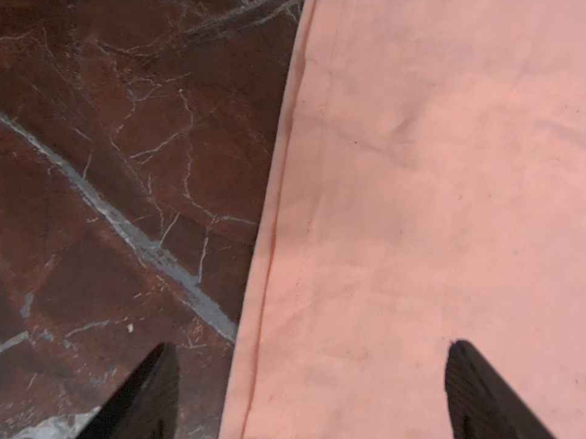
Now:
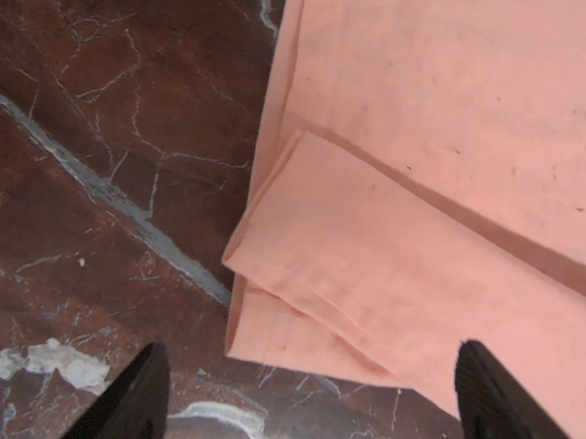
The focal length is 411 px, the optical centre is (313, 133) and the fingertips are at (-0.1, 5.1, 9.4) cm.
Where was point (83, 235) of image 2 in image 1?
[132, 299]
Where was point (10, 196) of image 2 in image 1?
[61, 258]
